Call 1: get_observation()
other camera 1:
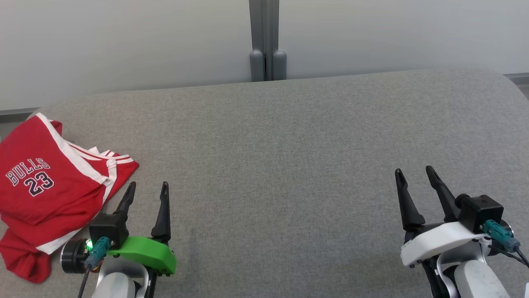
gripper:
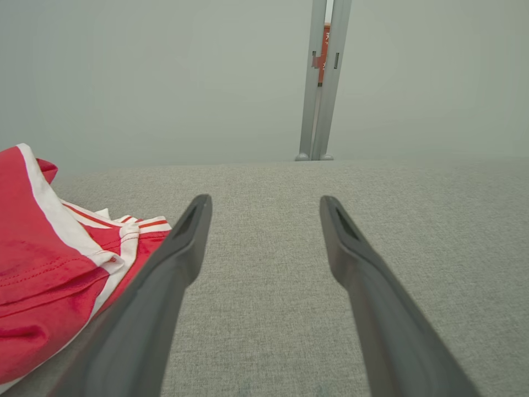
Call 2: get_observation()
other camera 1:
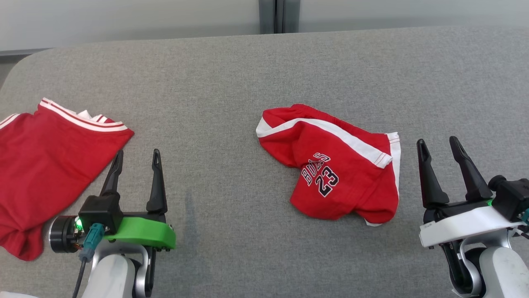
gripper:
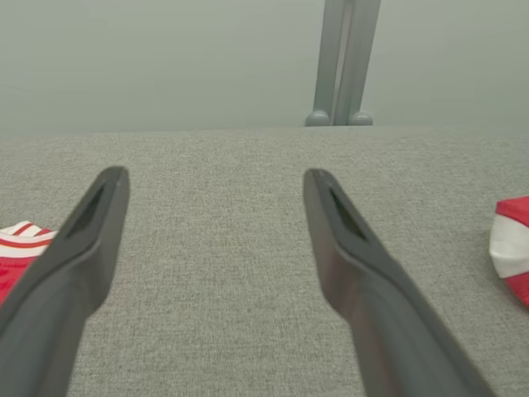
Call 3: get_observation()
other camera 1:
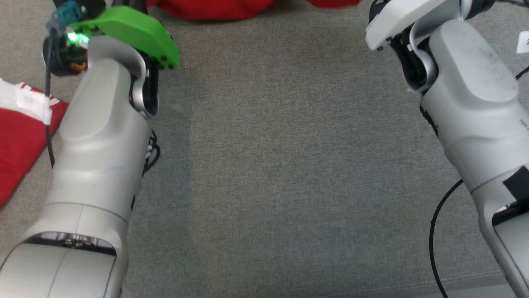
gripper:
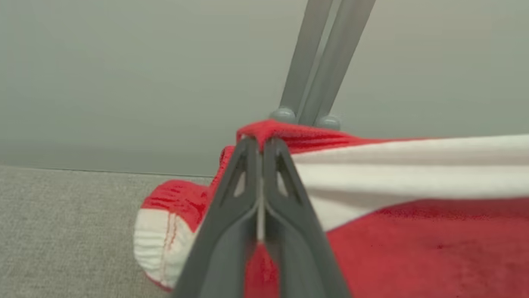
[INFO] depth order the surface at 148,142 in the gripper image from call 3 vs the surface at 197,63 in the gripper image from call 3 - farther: The surface at 148,142 in the gripper image from call 3
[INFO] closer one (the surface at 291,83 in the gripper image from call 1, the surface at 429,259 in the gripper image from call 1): The surface at 429,259 in the gripper image from call 1
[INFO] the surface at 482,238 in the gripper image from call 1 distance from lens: 11.2 in
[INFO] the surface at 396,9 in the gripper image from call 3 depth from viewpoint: 17.8 in
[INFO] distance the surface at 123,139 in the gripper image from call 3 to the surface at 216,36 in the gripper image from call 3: 8.8 in
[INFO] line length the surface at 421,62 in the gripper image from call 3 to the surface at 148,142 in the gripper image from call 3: 16.2 in
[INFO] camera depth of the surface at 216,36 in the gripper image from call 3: 18.2 in
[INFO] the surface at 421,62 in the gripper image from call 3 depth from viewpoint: 20.0 in
